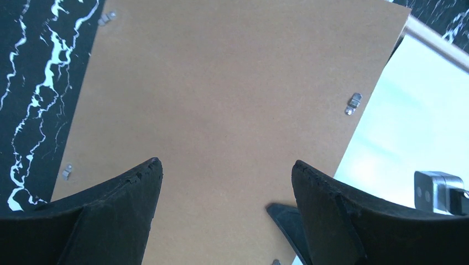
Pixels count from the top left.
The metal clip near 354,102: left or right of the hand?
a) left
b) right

b) right

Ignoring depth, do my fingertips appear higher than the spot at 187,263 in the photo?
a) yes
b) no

a) yes

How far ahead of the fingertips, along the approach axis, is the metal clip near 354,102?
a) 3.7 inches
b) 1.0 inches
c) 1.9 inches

a) 3.7 inches

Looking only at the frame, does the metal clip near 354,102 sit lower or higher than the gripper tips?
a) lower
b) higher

b) higher

